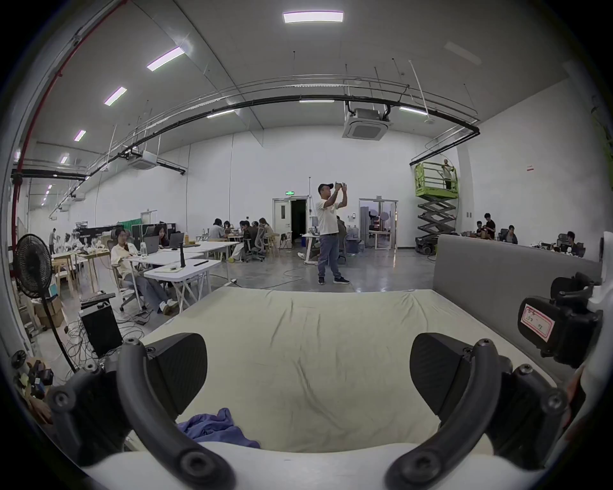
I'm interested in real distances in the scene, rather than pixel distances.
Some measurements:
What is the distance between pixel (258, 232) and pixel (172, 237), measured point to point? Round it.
About 9 ft.
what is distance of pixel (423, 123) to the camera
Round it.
About 17 ft.
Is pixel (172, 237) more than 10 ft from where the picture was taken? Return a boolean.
False
